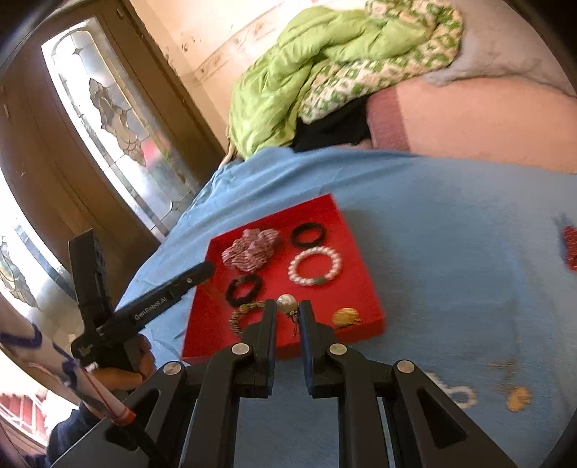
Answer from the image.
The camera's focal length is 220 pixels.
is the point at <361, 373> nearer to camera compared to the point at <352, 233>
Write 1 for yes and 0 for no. 1
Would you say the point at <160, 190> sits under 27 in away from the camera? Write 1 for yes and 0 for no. 0
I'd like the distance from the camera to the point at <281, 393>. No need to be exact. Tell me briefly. The depth is 7 in.
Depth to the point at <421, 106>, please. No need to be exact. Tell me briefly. That's 13 in.
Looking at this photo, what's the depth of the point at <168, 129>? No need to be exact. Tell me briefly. I'd estimate 34 in.
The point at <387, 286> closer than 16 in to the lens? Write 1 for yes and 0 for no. 1
